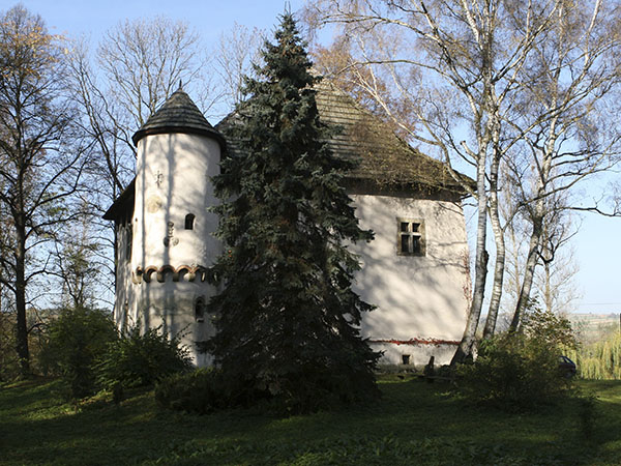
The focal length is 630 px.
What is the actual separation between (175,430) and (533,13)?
47.4ft

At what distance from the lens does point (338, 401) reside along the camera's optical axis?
11875 millimetres

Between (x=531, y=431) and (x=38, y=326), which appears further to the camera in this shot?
(x=38, y=326)

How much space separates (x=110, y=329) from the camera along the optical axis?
17281 mm

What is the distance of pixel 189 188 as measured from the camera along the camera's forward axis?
1830cm

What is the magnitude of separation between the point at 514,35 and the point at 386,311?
29.3 ft

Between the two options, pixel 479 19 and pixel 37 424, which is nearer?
pixel 37 424

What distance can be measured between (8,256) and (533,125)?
19.4 metres

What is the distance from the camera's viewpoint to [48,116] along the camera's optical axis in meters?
22.8

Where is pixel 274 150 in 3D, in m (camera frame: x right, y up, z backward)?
(-0.70, 1.62, -12.37)

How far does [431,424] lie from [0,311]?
23056mm

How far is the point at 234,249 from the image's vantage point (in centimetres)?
1279

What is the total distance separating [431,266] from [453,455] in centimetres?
1227

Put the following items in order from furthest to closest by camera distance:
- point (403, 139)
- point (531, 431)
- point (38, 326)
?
point (38, 326)
point (403, 139)
point (531, 431)

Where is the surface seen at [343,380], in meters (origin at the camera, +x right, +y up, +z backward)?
(0.60, -2.73, -11.62)

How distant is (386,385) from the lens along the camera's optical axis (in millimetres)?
15578

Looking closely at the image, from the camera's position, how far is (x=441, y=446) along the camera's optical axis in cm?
914

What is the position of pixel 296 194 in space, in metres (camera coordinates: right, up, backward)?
(-0.28, 0.79, -12.73)

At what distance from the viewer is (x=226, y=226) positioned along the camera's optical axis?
13.0 m

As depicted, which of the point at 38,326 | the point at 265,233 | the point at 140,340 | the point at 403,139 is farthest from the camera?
the point at 38,326

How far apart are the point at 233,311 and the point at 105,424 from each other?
3344mm

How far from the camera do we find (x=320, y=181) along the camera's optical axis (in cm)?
1253
